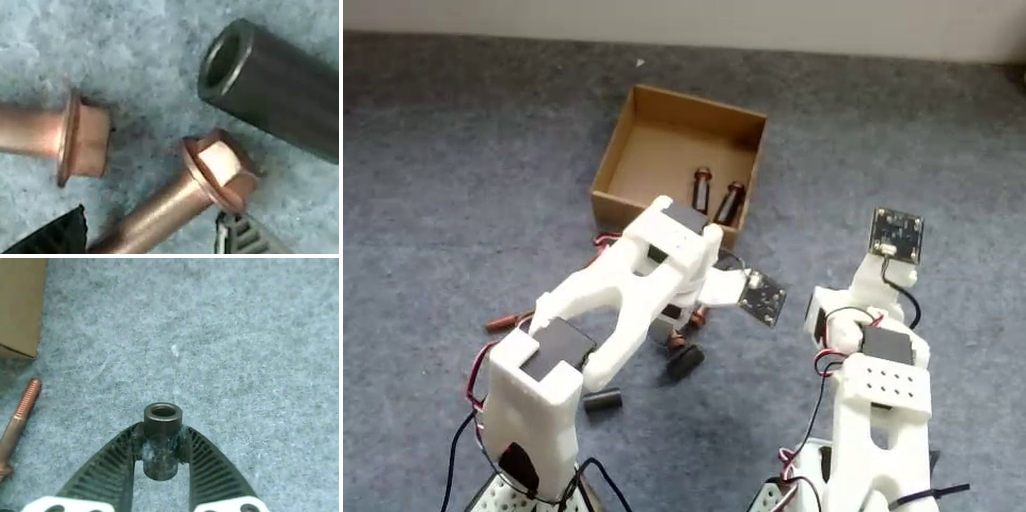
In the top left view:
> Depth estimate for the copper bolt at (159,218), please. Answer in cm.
About 11.8 centimeters.
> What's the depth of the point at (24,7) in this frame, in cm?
About 10.5 centimeters.
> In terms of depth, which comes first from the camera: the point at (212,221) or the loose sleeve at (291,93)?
The loose sleeve at (291,93).
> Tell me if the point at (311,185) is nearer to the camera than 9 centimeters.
No.
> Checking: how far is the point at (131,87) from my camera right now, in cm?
About 11.6 centimeters.
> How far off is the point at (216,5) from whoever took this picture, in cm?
About 11.2 centimeters.
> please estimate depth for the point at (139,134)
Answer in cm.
About 12.1 centimeters.
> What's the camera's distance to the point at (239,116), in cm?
About 11.1 centimeters.
